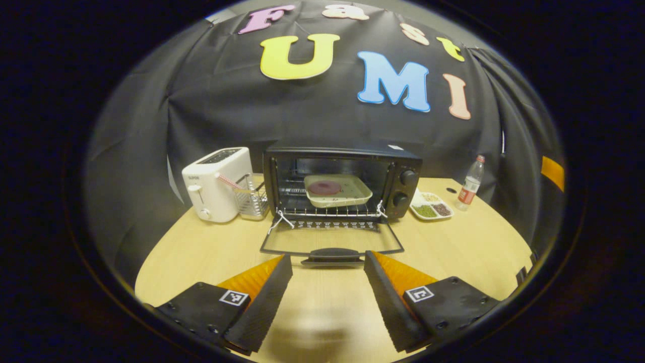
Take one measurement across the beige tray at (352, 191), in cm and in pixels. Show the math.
Actual size ≈ 15.9 cm
Edge pixels: (305, 191), (369, 189)
Size in pixels = √((369 - 305)² + (191 - 189)²) = 64 px
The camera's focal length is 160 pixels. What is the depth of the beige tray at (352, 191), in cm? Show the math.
Depth = focal length × actual size / size in pixels = 160 × 15.9 / 64 = 39.8 cm
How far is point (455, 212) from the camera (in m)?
0.411
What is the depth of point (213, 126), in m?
0.544
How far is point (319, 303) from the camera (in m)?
0.193
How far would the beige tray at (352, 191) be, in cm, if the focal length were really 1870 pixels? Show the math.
Depth = focal length × actual size / size in pixels = 1870 × 15.9 / 64 = 464.6 cm
